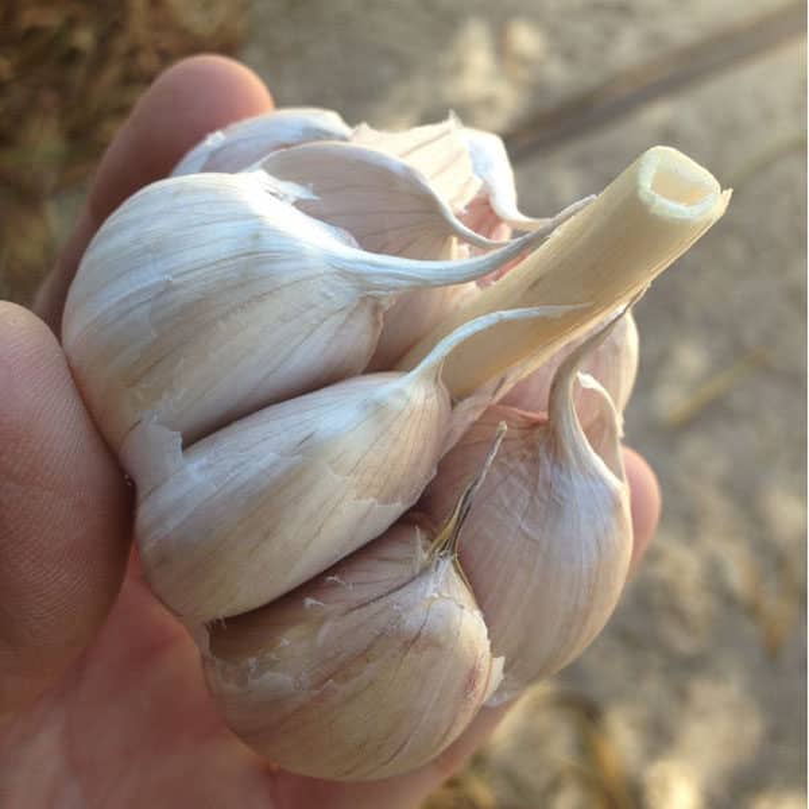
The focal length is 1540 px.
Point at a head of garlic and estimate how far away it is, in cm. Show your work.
Position in the image: (339, 438)
Endpoints: (306, 773), (398, 136)
Apparent span = sqrt((398 - 306)^2 + (773 - 136)^2) = 644 px
Physical span ≈ 6.0 cm
Distance = focal length * physical span / apparent span = 1540 * 6.0 / 644 = 14.3 cm
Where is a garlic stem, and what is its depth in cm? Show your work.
Position in the image: (587, 267)
Endpoints: (444, 378), (708, 173)
Apparent span = sqrt((708 - 444)^2 + (378 - 173)^2) = 334 px
Physical span ≈ 3.0 cm
Distance = focal length * physical span / apparent span = 1540 * 3.0 / 334 = 13.8 cm
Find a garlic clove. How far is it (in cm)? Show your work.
Position in the image: (228, 302)
Endpoints: (62, 335), (540, 237)
Apparent span = sqrt((540 - 62)^2 + (335 - 237)^2) = 488 px
Physical span ≈ 4.5 cm
Distance = focal length * physical span / apparent span = 1540 * 4.5 / 488 = 14.2 cm
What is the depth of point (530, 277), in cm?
14.4
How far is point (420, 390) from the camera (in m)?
0.14
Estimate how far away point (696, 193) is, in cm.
13.4
